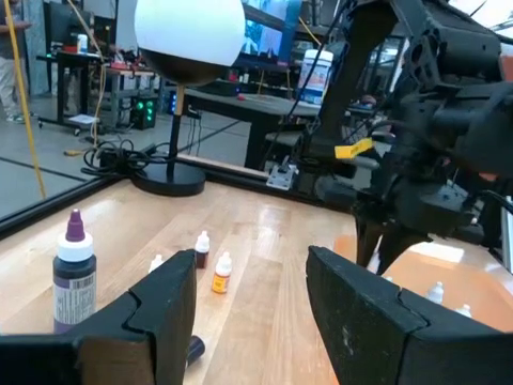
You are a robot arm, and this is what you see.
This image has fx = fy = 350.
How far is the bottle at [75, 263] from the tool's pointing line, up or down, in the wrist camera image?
8.9 centimetres down
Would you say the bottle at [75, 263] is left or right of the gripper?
left
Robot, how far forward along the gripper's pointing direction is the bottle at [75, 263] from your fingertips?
14.4 centimetres
